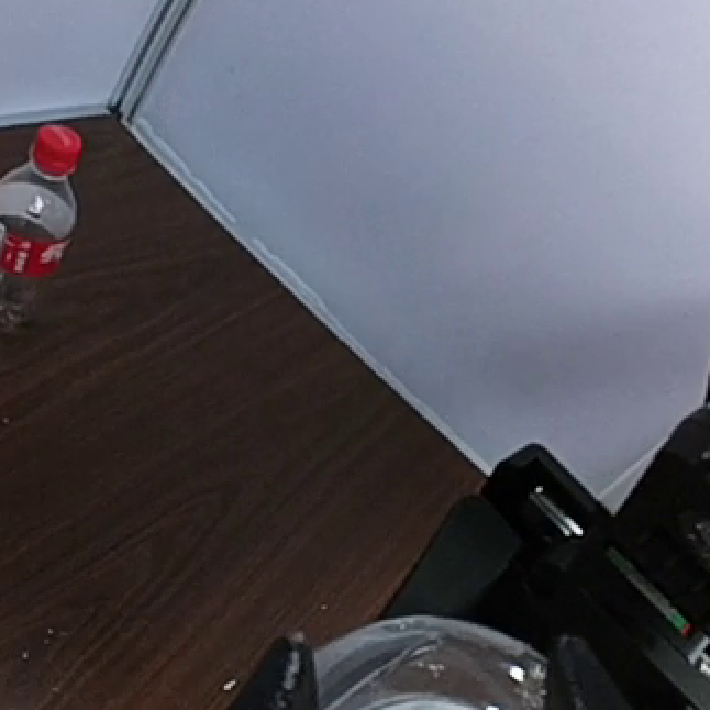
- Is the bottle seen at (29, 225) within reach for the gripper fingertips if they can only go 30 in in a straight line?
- Yep
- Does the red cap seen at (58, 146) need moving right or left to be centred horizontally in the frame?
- Right
